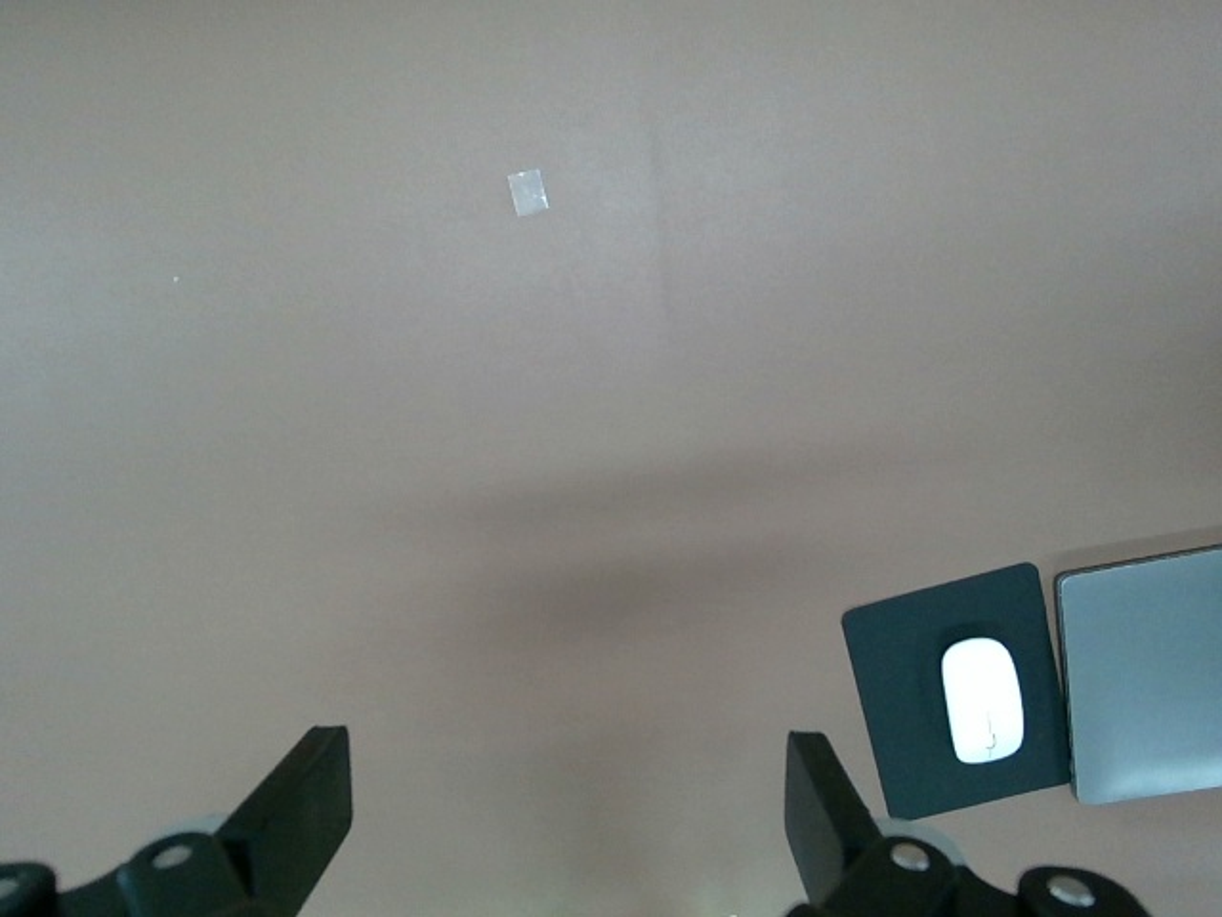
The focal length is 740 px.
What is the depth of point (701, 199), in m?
0.544
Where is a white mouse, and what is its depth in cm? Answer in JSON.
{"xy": [978, 667], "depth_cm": 59.6}
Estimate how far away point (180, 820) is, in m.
0.662
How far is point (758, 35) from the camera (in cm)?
52.0
